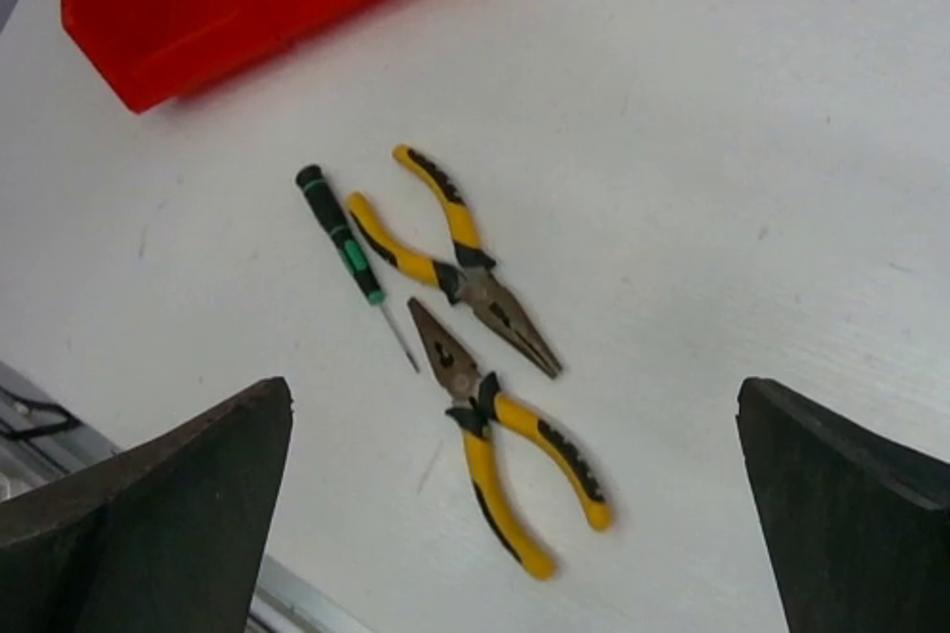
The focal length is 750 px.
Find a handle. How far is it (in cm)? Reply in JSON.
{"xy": [513, 415], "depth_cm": 37.2}
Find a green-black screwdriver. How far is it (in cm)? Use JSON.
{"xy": [310, 181], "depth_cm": 44.9}
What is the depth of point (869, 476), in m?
0.093
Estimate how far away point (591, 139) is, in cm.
40.9
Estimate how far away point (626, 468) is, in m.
0.360
